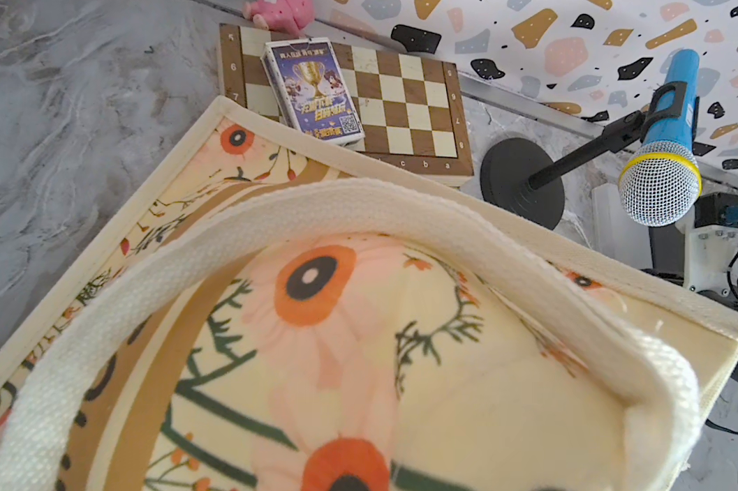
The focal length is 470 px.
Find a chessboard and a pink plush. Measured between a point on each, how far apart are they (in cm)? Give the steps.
Chessboard: at (407, 89), depth ≈ 46.1 cm
Pink plush: at (281, 13), depth ≈ 42.8 cm
Difference in the image plane ≈ 12.7 cm
Depth difference = 46.1 - 42.8 = 3.3 cm
Straight-line distance = sqrt(difference in the image plane^2 + depth difference^2) = sqrt(12.7^2 + 3.3^2) = 13.1 cm
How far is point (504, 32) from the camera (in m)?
0.513
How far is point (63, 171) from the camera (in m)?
0.343
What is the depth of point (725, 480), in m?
0.612
